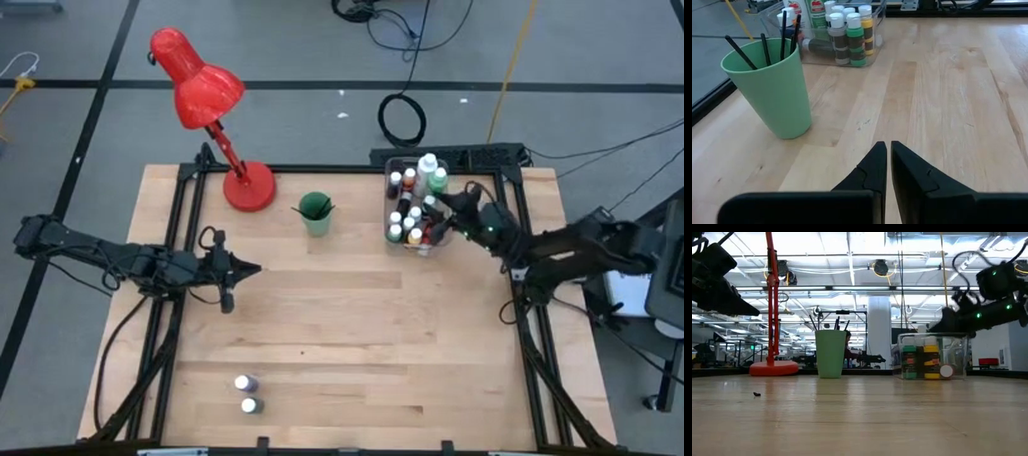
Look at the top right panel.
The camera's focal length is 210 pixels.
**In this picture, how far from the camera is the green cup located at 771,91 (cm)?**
22.7 cm

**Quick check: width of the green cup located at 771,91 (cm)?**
7.3 cm

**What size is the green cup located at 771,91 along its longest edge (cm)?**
12.3 cm

